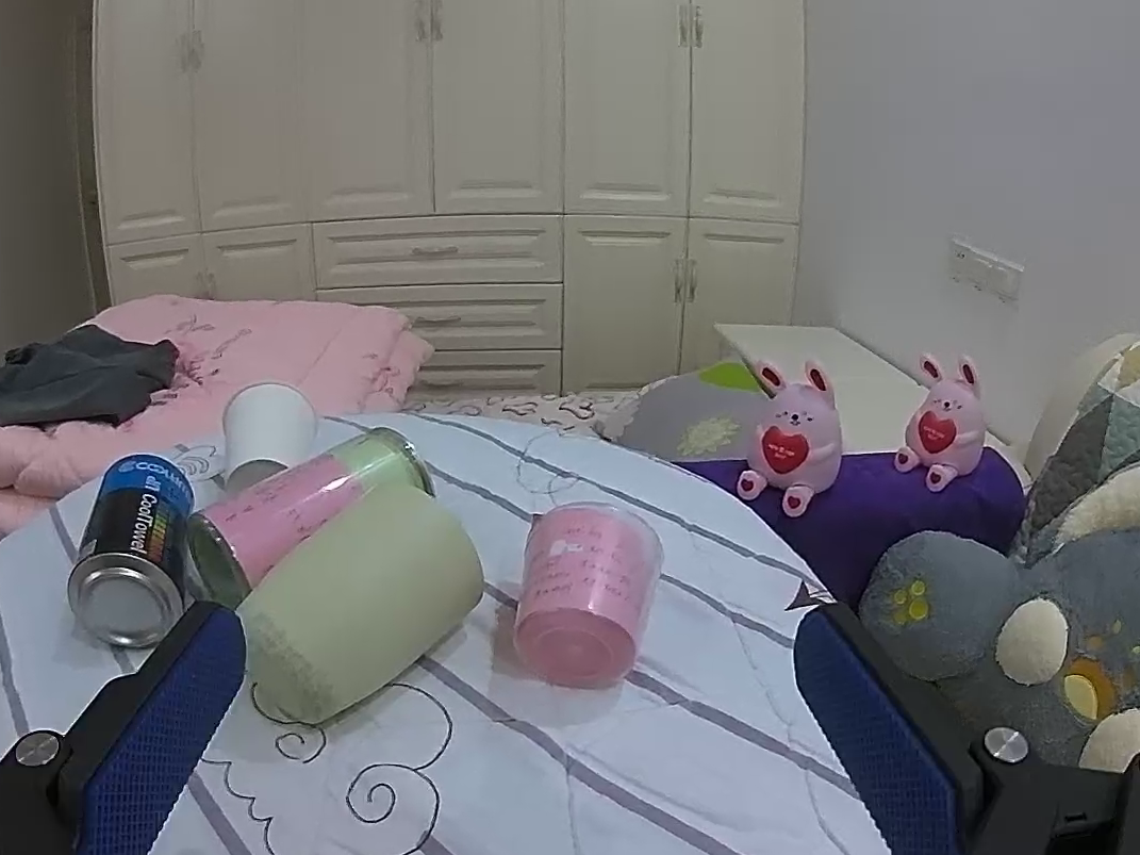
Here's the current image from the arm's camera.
[request] Told to pick the object farther right in the photo, which should the robot choose: the pale green cup at (x=360, y=598) or the pink cup at (x=589, y=593)?
[reply] the pink cup
[request] Which direction, left or right in the image, do you nudge the pink cup at (x=589, y=593) to move it farther from the white paper cup at (x=266, y=433)?
[reply] right
[request] Which of the pale green cup at (x=360, y=598) or the white paper cup at (x=266, y=433) leaves more empty space between itself and the top of the image?
[reply] the pale green cup
[request] Measuring sideways from the purple cushion at (x=903, y=503), which edge of the frame, right or left, could a ruler reach only in the longest distance?
[reply] left
[request] Placing a thin print of this photo face down on a lightbox and looking down through the paper, which side would the purple cushion at (x=903, y=503) appear on: left or right?
[reply] left
[request] If this picture were rotated 90 degrees counterclockwise, which of the pale green cup at (x=360, y=598) or the white paper cup at (x=266, y=433) would be further left?
[reply] the white paper cup
